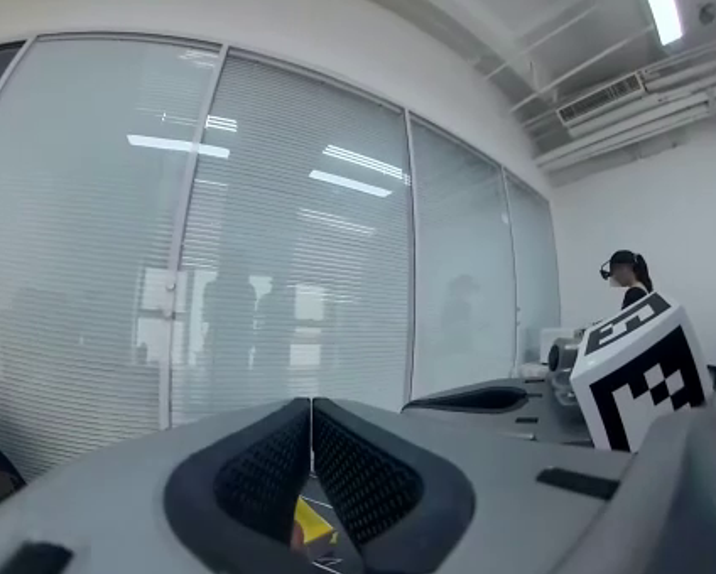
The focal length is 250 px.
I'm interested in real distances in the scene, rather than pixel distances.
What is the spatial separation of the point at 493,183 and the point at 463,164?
390 mm

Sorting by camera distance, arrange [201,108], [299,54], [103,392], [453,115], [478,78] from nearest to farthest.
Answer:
[103,392] → [201,108] → [299,54] → [453,115] → [478,78]

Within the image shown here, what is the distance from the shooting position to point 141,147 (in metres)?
0.66

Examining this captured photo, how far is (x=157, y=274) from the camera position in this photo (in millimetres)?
694

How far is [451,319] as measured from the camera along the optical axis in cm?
142.7

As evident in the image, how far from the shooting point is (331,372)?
103.0 centimetres

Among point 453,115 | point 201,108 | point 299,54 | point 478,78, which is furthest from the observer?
point 478,78

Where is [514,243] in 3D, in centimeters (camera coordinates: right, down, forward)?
(124.6, -32.5, 191.3)

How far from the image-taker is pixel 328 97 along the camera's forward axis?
112.1cm

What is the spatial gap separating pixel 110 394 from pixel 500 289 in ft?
7.18

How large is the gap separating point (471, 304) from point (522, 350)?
31.36 inches

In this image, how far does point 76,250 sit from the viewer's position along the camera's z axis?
53.2 cm

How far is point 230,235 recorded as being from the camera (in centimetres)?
84.2

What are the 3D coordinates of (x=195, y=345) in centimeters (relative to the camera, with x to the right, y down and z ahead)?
(-55.3, 21.0, 75.4)

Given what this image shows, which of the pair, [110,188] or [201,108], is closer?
[110,188]

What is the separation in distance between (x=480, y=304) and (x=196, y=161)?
1710 mm

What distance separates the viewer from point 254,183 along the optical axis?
90.0 centimetres

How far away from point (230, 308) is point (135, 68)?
3.785 ft

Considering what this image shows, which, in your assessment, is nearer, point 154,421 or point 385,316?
point 154,421

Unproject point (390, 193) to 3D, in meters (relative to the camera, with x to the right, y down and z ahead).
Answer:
(0.177, -0.476, 1.266)

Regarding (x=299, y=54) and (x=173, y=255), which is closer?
(x=173, y=255)

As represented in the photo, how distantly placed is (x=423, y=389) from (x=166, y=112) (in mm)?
1742

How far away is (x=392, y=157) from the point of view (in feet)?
4.26
